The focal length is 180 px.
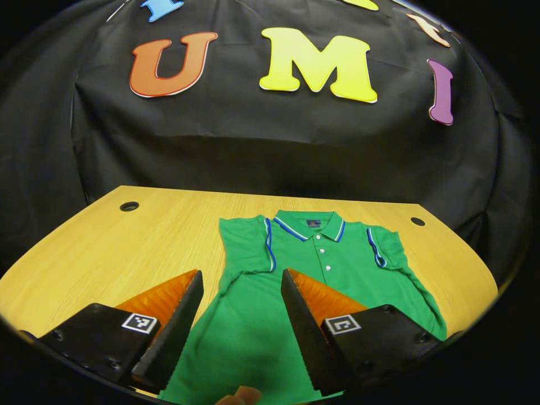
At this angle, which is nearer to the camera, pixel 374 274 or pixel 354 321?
pixel 354 321

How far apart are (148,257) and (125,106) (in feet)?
1.738

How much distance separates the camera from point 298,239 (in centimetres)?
34.2

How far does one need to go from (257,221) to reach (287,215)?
7.4cm

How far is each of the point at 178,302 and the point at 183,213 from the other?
1.112 ft

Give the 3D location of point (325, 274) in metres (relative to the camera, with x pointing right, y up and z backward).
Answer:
(0.094, -0.131, -0.264)

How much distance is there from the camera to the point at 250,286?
0.758 feet

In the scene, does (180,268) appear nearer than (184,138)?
Yes

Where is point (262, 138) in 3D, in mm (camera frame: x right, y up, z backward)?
(-15, 191, -444)

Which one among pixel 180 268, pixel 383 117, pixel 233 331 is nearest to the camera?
pixel 233 331

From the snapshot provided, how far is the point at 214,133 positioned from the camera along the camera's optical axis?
43.4 cm

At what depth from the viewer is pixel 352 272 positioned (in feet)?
0.878

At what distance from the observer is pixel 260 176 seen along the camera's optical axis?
49.3 cm

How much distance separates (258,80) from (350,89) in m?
0.256

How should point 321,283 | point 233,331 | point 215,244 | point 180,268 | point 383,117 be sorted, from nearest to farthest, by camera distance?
1. point 321,283
2. point 233,331
3. point 180,268
4. point 215,244
5. point 383,117

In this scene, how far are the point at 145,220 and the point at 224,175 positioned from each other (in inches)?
9.94

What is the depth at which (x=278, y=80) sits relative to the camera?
38.3 centimetres

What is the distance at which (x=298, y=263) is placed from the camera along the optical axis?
0.936 ft

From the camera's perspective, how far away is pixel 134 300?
7.3 cm

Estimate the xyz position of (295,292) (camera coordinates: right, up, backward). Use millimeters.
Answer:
(20, -73, -114)

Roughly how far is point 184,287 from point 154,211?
0.355 meters

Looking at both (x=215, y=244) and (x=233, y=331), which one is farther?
(x=215, y=244)

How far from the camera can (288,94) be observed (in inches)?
15.80
